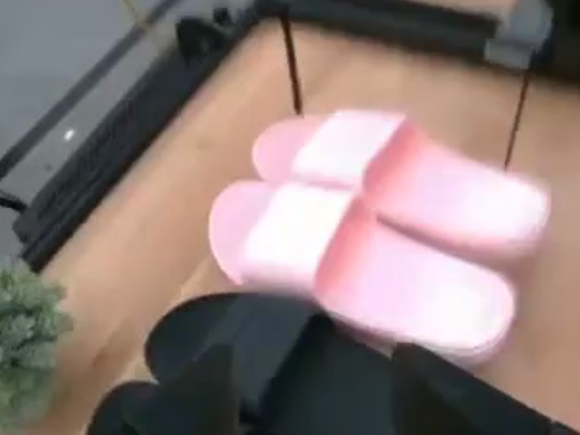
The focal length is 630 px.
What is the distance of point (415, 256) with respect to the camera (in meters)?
0.446

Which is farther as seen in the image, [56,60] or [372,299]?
[56,60]

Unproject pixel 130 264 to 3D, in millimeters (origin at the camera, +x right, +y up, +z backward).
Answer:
(-151, -45, -582)

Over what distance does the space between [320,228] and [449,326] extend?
0.110 metres

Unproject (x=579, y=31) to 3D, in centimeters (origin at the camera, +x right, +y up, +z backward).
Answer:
(26.9, 17.2, -60.6)

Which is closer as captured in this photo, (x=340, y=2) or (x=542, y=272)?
(x=542, y=272)

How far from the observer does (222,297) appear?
1.480ft

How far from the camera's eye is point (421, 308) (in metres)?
0.424

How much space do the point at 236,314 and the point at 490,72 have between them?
39.6cm

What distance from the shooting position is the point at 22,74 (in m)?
2.231

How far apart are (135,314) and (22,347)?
131 mm

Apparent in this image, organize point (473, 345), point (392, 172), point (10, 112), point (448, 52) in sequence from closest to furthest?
point (473, 345)
point (392, 172)
point (448, 52)
point (10, 112)

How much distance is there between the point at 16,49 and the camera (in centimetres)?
232.4

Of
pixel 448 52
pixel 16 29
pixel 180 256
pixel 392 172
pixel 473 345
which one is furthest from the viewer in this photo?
pixel 16 29

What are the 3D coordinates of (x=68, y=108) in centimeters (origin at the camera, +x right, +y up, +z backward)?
(-74.6, 36.3, -209.7)

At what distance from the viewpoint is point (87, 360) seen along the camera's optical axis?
52.7cm

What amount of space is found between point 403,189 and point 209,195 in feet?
0.702

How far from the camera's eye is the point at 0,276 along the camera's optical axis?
447 millimetres

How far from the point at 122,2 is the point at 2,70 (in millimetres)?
512

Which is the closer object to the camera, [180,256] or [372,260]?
[372,260]

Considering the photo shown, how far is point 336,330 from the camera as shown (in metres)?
0.424

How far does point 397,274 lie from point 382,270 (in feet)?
0.036

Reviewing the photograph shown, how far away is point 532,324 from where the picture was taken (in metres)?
0.489
